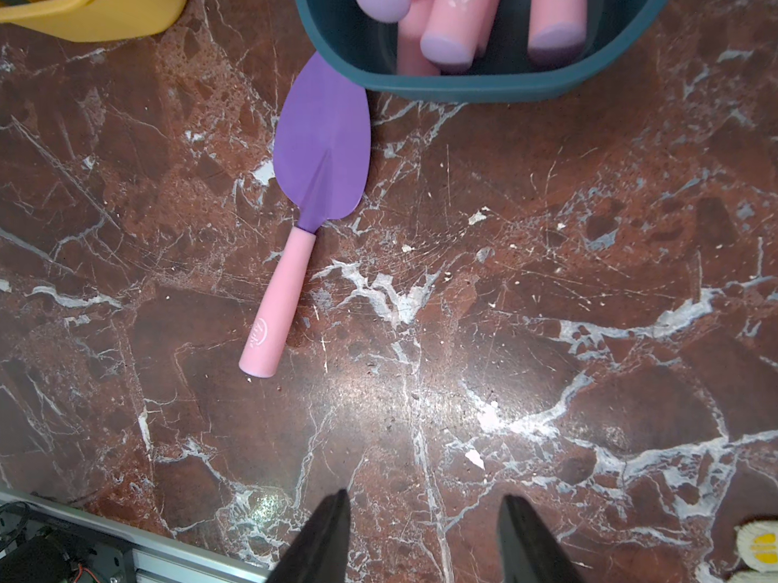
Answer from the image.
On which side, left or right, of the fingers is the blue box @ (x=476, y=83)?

right

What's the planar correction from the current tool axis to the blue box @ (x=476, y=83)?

0.9 inches to the right / 3.8 inches up

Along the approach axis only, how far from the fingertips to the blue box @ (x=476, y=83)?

4.6 inches

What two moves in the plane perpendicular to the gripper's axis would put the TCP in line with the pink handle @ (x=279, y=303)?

4.0 inches to the left / 1.0 inches down

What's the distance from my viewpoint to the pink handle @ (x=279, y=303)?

10.0 inches

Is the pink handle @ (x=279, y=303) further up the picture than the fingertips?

yes

